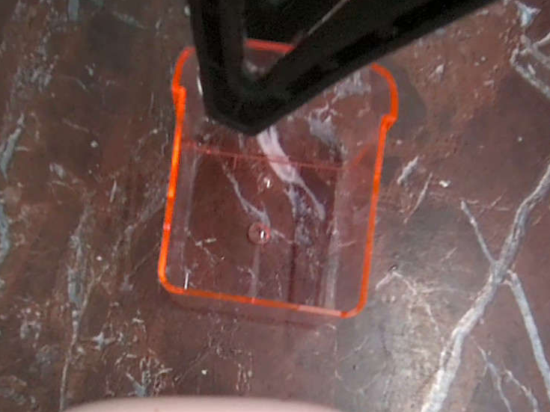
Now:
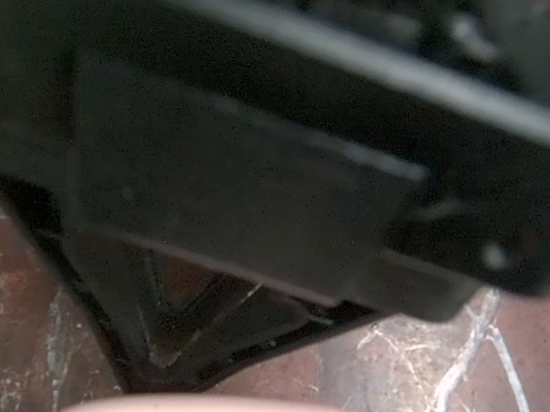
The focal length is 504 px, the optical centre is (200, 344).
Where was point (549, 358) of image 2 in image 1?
out of view
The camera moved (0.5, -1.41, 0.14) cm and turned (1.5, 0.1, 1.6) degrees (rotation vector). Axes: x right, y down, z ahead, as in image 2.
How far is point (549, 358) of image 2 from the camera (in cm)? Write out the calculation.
Match in image 1: out of view, so can't triangulate
Depth by eye ≈ 15.0 cm
